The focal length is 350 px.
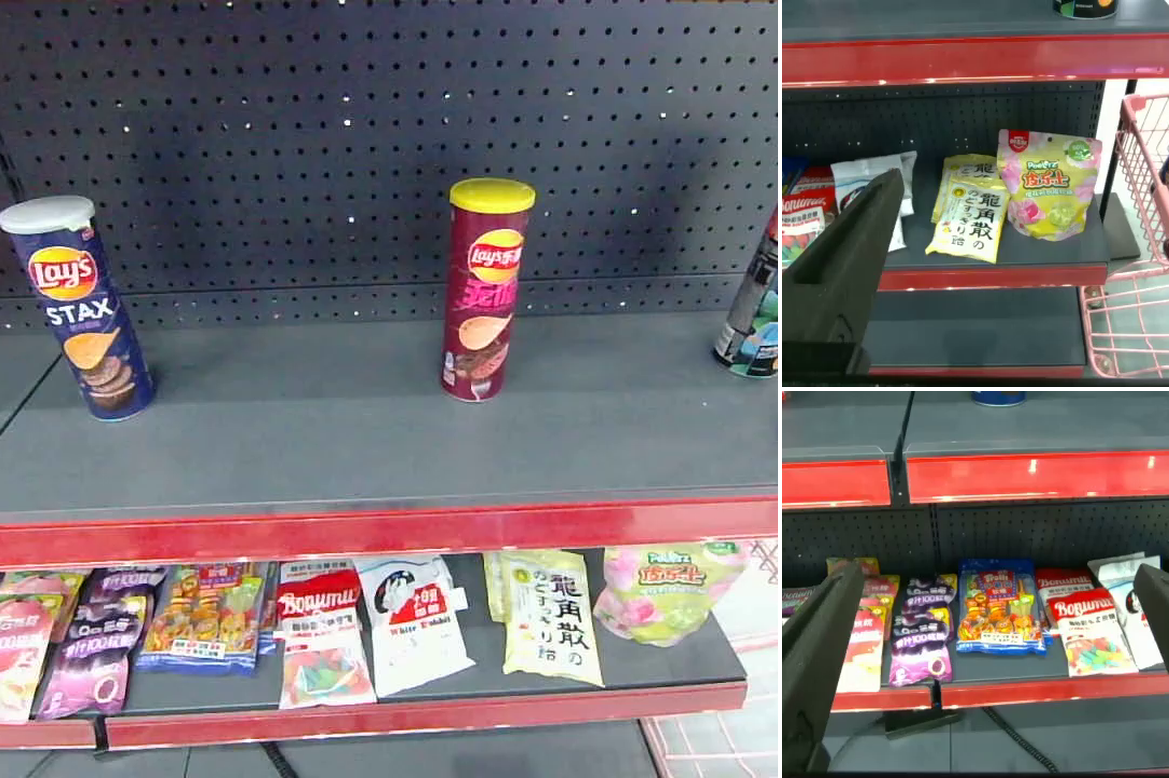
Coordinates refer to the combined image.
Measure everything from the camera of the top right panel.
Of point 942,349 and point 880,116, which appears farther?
point 942,349

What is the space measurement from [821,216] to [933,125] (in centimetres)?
29.4

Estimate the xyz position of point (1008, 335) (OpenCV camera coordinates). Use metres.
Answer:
(0.092, 0.390, 0.960)

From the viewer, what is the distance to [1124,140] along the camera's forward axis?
1.972 feet

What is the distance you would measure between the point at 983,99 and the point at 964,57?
403 mm

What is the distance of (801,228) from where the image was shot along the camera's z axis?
71.4 centimetres

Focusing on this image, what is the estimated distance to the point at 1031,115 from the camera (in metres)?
0.751

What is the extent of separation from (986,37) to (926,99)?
1.416 ft

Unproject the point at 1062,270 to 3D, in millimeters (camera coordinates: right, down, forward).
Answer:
(160, 142, 637)

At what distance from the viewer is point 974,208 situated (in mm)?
708

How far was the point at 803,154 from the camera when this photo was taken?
34.58 inches

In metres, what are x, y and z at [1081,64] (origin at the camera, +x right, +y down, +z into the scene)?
(0.101, -0.123, 0.328)

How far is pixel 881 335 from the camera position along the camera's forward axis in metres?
1.002

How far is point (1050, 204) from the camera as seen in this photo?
62.0 cm

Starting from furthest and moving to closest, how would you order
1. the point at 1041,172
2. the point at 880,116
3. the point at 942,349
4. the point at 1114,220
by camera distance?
the point at 1114,220
the point at 942,349
the point at 880,116
the point at 1041,172

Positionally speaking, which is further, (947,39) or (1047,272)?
(1047,272)

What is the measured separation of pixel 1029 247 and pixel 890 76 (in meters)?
0.424

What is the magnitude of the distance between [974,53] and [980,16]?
0.050 metres

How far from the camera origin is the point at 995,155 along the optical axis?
83.5cm

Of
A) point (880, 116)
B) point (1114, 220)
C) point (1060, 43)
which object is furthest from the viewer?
point (1114, 220)

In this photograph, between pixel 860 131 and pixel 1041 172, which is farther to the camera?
pixel 860 131

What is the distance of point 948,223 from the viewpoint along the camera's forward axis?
2.258 ft

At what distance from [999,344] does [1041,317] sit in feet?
0.447
